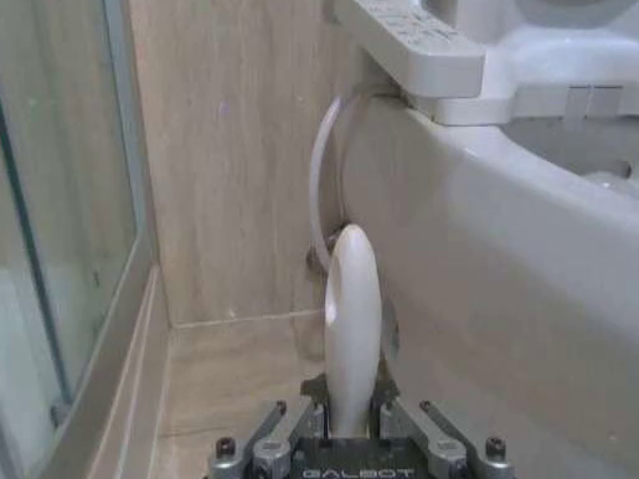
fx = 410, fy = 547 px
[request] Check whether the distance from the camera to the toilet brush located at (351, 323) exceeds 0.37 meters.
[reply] no
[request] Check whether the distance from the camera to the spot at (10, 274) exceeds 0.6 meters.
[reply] no
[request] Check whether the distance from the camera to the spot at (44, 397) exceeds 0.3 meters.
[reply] yes
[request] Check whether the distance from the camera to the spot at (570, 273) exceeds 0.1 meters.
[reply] yes
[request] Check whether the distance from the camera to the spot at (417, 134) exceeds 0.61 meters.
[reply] no
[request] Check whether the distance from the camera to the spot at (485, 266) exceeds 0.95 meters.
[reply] no
